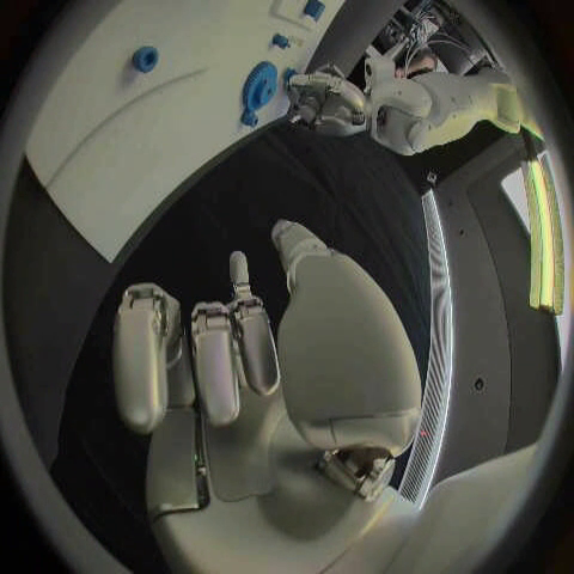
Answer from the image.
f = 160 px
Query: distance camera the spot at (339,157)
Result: about 100.2 cm
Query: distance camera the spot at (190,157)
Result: about 15.9 cm
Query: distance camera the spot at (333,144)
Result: about 101.9 cm
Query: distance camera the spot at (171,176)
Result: about 14.9 cm
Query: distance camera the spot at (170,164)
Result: about 13.5 cm
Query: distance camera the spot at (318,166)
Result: about 88.4 cm
